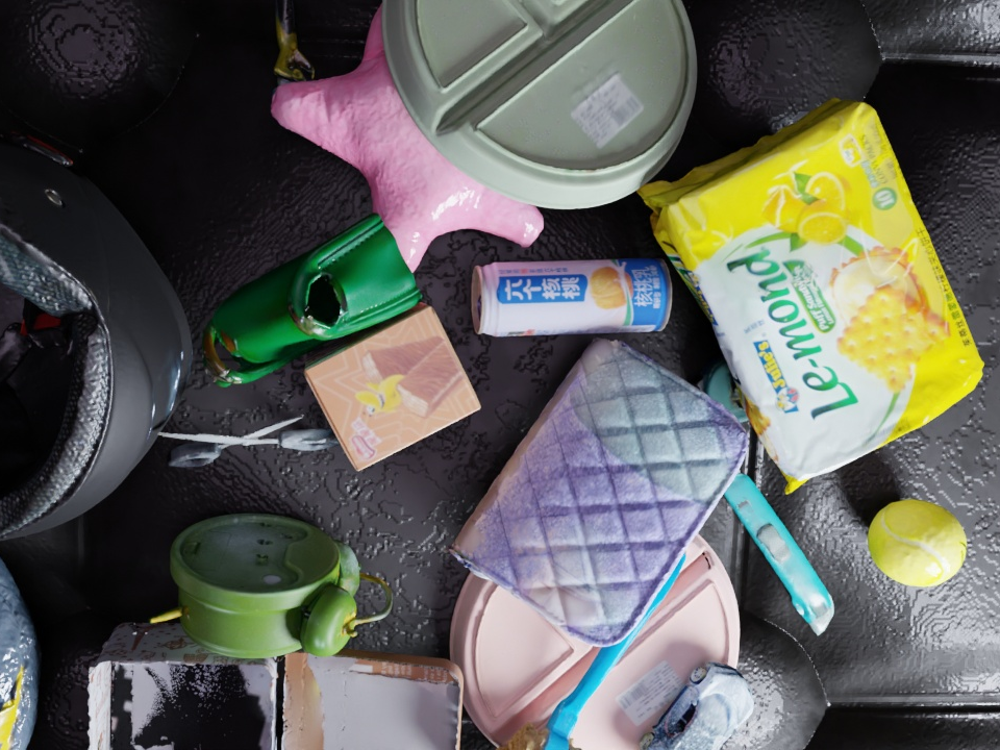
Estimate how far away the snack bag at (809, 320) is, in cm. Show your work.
Edges: (752, 146), (894, 441)
Real size ~ 22.8 cm
Size in the image = sqrt((894 - 752)**2 + (441 - 146)**2) = 327 px
Focal length ~ 960 px
Depth = focal length * real size / size in the image = 960 * 22.8 / 327 = 66.9 cm
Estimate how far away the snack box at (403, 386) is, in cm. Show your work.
Edges: (327, 422), (457, 355)
Real size ~ 10.2 cm
Size in the image = sqrt((457 - 327)**2 + (422 - 355)**2) = 146 px
Depth = focal length * real size / size in the image = 960 * 10.2 / 146 = 67.1 cm
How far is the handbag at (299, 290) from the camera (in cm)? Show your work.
Edges: (204, 359), (402, 256)
Real size ~ 14.7 cm
Size in the image = sqrt((402 - 204)**2 + (359 - 256)**2) = 223 px
Depth = focal length * real size / size in the image = 960 * 14.7 / 223 = 63.3 cm
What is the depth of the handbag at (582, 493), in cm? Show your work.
Edges: (684, 380), (529, 605)
Real size ~ 19.3 cm
Size in the image = sqrt((684 - 529)**2 + (605 - 380)**2) = 273 px
Depth = focal length * real size / size in the image = 960 * 19.3 / 273 = 67.9 cm
